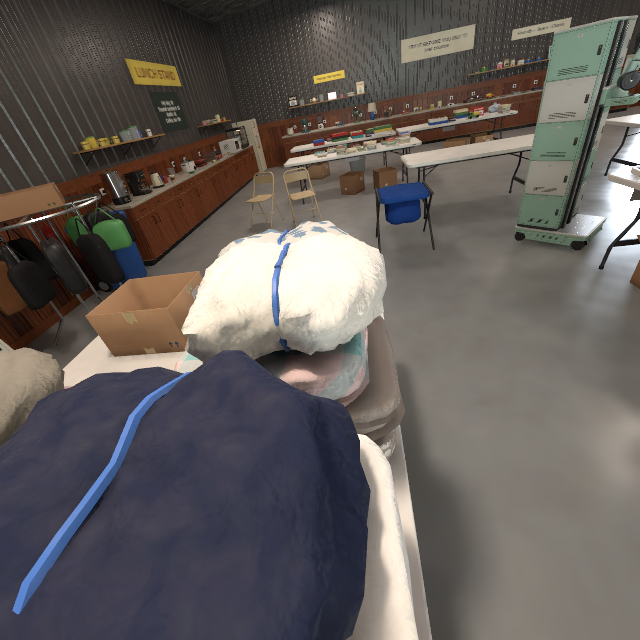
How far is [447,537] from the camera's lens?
1.33 metres

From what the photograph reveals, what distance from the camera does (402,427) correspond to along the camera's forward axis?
178.6 cm

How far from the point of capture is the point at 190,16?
744.8cm

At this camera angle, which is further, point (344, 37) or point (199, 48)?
point (344, 37)

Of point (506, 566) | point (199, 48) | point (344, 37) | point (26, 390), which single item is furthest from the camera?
point (344, 37)

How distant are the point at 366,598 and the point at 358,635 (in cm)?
3.6

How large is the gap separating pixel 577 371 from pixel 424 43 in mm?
10333

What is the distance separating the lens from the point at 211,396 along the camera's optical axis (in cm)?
39.0

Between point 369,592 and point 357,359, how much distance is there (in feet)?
1.29

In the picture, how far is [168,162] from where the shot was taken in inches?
237.89

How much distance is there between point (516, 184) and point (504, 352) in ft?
13.65

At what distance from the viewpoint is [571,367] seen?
1.94 metres

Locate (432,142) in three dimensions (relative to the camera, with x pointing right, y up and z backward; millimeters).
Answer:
(3381, 5334, -9450)

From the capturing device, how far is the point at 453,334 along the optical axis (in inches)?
92.70

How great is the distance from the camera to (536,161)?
2.94 metres

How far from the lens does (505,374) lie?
1973 mm

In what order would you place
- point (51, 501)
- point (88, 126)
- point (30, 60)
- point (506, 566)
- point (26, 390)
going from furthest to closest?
1. point (88, 126)
2. point (30, 60)
3. point (506, 566)
4. point (26, 390)
5. point (51, 501)

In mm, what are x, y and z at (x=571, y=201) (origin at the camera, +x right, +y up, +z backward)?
(2357, 1111, -2947)

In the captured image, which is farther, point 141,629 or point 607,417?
point 607,417

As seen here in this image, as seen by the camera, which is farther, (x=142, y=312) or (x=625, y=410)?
(x=625, y=410)

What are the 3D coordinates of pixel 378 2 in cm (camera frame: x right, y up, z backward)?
(151.8, 823.6, -815.7)

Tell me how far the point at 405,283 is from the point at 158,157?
17.394 ft

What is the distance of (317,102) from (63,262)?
932.8 centimetres
